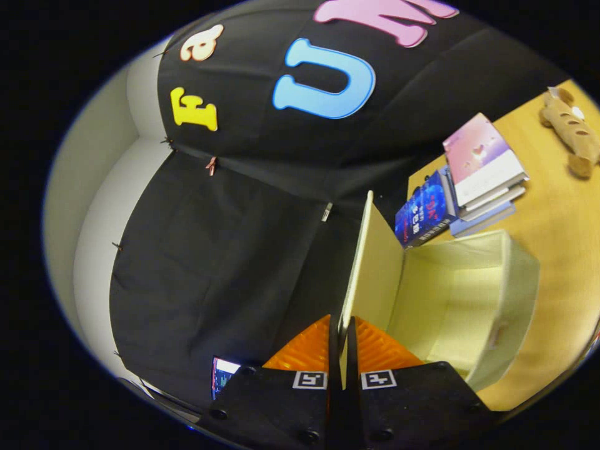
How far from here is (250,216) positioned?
1.011 metres

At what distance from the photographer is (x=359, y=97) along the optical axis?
1.665ft

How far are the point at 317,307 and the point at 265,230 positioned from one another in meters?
0.484

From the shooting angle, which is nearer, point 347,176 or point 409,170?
point 409,170

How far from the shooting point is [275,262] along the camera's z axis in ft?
3.094

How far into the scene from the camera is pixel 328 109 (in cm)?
59.8

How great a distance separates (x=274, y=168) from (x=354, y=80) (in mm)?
660

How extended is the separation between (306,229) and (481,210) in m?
0.810

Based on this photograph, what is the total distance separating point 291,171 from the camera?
101.2cm

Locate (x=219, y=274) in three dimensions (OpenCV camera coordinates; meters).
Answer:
(-0.382, 0.251, 0.871)

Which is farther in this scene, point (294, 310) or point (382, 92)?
point (294, 310)

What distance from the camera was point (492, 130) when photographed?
0.241m

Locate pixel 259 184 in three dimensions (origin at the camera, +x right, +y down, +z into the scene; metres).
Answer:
(-0.226, -0.253, 1.088)

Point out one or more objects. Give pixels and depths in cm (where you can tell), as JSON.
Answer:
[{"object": "light wooden worktop", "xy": [575, 237]}, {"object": "pale wall", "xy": [86, 207]}, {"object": "pink cover", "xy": [479, 156], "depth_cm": 28.0}, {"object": "booth", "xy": [220, 250], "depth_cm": 91.7}, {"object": "small lit screen", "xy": [224, 373]}, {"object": "pale cream fabric storage box", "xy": [501, 294]}]

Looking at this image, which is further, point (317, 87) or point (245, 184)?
point (245, 184)

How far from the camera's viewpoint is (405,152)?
663 millimetres

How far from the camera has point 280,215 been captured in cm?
103.9

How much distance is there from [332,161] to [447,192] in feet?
1.878
